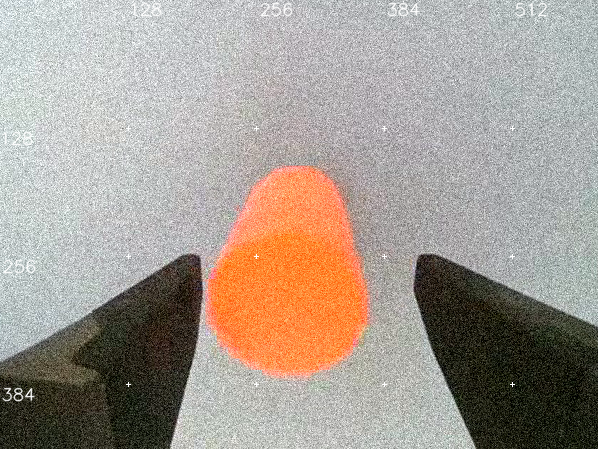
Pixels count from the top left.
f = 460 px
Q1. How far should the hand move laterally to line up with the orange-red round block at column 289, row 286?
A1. 0.2in left.

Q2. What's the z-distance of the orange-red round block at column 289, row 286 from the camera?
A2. 3.2in.

